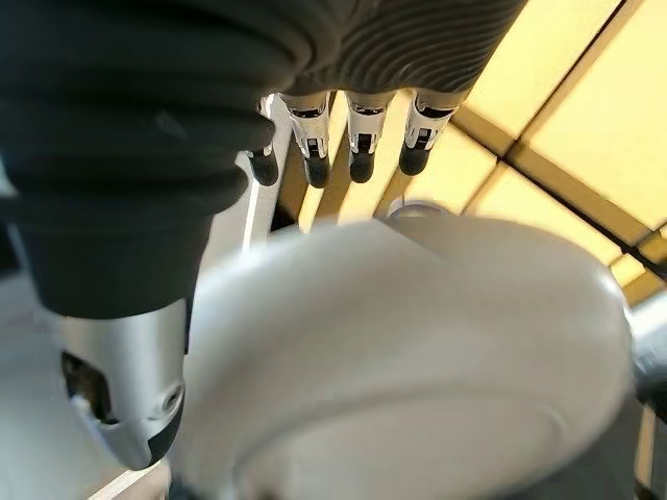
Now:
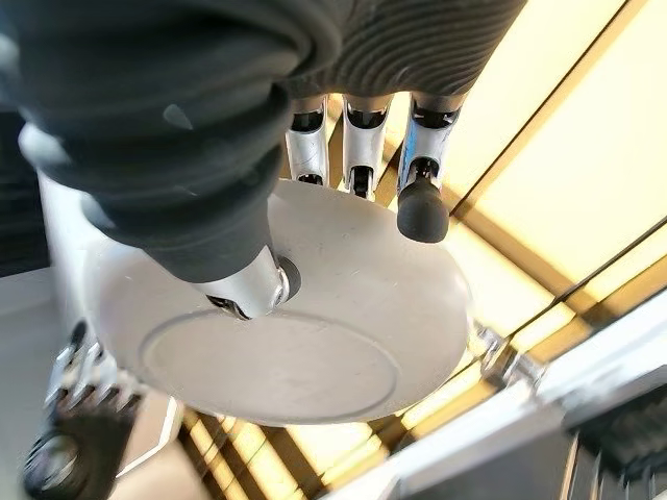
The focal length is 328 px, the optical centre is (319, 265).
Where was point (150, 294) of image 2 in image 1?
hidden
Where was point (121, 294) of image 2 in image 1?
hidden
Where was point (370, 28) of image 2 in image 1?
on the gripper
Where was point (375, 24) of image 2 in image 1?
on the gripper
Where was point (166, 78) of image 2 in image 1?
on the gripper
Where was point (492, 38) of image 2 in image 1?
on the gripper
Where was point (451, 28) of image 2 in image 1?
on the gripper
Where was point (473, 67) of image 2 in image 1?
on the gripper
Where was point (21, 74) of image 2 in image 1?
on the gripper
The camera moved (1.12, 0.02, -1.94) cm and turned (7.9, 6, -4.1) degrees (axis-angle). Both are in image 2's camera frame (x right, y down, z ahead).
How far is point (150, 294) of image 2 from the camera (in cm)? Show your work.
Same point in image 1: hidden, so can't triangulate
Estimated depth ≈ 12.5 cm
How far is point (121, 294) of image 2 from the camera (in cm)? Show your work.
Same point in image 1: hidden, so can't triangulate
Estimated depth ≈ 12.4 cm
